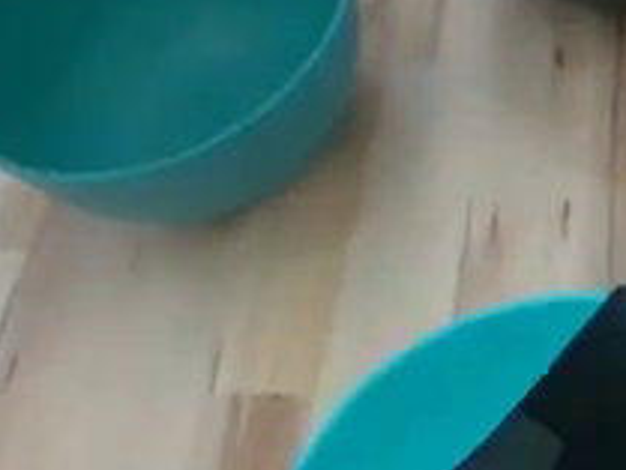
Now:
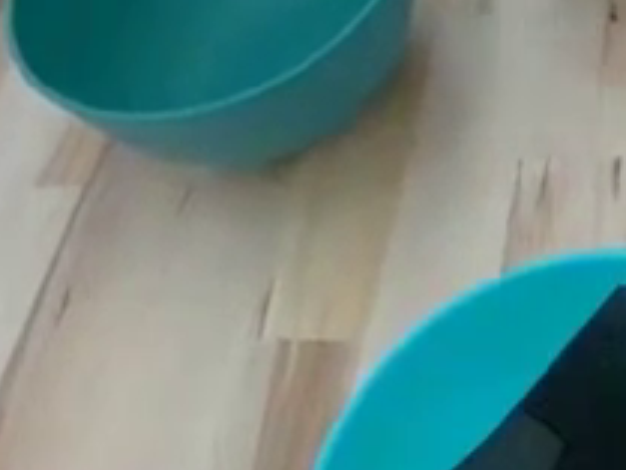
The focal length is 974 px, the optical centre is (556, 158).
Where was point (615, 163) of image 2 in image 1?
[564, 205]
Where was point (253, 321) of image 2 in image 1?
[204, 377]
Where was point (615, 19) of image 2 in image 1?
[560, 63]
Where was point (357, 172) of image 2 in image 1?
[308, 222]
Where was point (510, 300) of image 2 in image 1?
[459, 348]
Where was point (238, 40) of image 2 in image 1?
[184, 94]
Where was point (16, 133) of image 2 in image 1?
out of view
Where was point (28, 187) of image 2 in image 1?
out of view
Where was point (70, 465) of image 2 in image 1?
out of view
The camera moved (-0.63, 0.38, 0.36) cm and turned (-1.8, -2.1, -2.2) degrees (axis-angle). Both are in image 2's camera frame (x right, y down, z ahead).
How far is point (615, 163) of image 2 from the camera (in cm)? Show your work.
In image 1: (564, 205)
Lens distortion: small
Without the rotation = (564, 205) rotated by (1.8, 2.1, 2.2) degrees = (598, 175)
Disparity in x = 598 - 615 = -17 px
Pixels from centre = 598 - 556 = 42 px
Depth = (focal length * move right - pixels from centre * move ahead) / disparity = (974 * (-0.63) - 42 * 0.36) / (-17) = (-613.62 - 15.12) / (-17) = -628.74 / (-17) = 37.0 cm
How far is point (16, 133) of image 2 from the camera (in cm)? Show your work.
In image 1: out of view, so can't triangulate
Depth ≈ 40.7 cm
